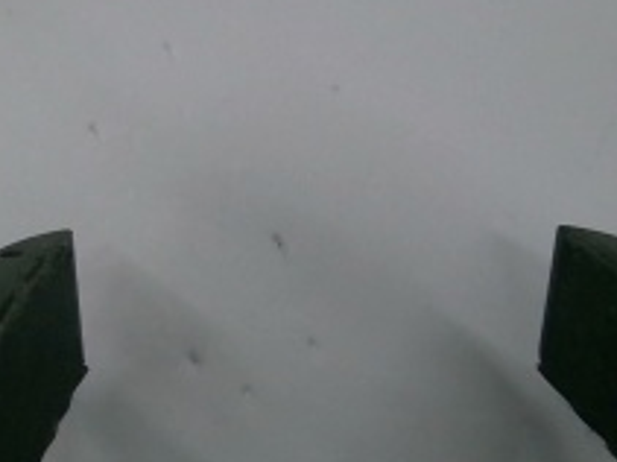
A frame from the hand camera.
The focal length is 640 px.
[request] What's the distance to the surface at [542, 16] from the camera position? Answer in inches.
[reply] Roughly 6.9 inches from the viewpoint.
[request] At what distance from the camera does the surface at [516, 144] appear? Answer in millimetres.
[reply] Roughly 157 millimetres from the viewpoint.
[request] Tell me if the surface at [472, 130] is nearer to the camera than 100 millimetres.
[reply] Nope
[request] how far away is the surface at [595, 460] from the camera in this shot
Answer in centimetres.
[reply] I'd say 12.2 centimetres.
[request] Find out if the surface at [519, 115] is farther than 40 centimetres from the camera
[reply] Nope
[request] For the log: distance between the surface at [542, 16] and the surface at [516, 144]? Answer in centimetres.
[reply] Around 4.3 centimetres, point to point.
